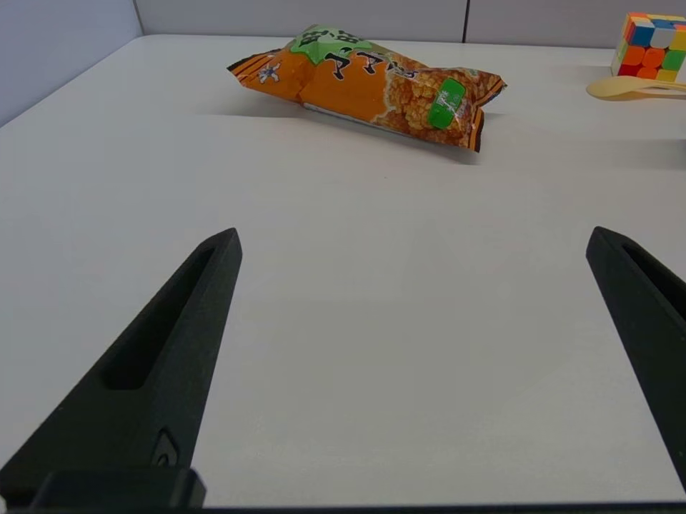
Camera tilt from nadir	50 degrees
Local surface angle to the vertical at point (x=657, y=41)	4 degrees
